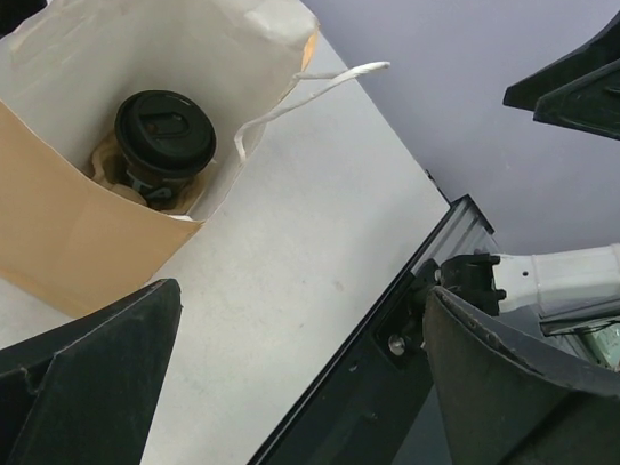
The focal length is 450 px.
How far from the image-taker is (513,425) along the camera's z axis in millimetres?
79

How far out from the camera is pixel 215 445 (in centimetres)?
44.6

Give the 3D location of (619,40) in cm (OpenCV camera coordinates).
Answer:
(21.9, -13.6, 31.4)

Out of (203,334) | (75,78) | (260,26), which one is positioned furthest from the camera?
(203,334)

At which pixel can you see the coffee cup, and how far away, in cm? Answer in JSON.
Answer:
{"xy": [166, 134], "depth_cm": 39.6}

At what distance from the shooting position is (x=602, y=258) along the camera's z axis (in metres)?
0.514

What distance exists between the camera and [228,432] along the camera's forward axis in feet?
1.501

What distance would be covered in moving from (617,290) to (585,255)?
5.1cm

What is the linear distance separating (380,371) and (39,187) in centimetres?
47.9

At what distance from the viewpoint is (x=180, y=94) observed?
1.448ft

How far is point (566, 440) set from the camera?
0.205ft

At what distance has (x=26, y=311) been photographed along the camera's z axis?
1.309 ft

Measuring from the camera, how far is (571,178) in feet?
2.472

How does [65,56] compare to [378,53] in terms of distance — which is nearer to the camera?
[65,56]

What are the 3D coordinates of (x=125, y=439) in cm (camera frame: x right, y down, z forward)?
(-4.6, 5.1, 10.9)

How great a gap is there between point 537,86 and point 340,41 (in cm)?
59.3

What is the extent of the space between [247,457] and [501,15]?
0.715 meters

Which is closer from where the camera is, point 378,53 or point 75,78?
point 75,78
